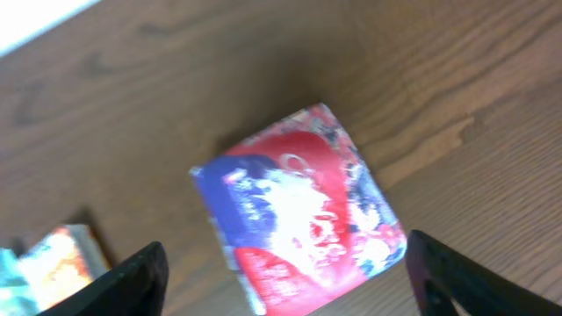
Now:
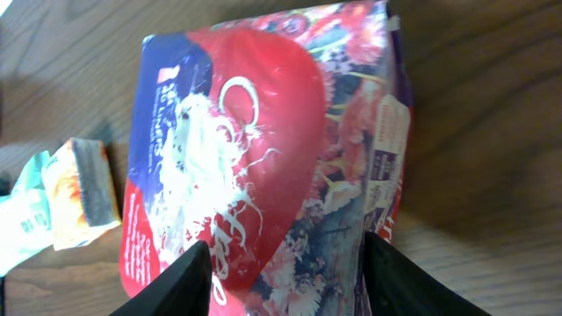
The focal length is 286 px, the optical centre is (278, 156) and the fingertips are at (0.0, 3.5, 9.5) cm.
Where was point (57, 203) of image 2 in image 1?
[52, 286]
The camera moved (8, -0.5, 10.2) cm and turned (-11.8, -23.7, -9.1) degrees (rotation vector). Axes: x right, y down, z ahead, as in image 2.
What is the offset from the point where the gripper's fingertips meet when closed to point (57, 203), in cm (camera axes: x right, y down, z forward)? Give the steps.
Same point in image 1: (52, 286)
Lens distortion: small
With the camera's turn undone = (52, 286) rotated by (11.8, 23.7, 9.1) degrees = (201, 182)
Shift in x = 201 − 57 = 144 px
Pixels from centre = 201 − 278 = -77 px
Depth = (focal length × move right − pixels from centre × move ahead) / shift = (286 × 8 − (-77) × 10.2) / 144 = (2288 − (-785.4)) / 144 = 3073.4 / 144 = 21.3 cm
Right of the camera ≈ -16.7 cm
Down from the camera ≈ 3.5 cm
From the fingertips = (right, down, depth) − fingertips = (-16.7, 3.5, 21.3) − (0.0, 3.5, 9.5) = (-16.7, 0.0, 11.8) cm
Between the fingers? no
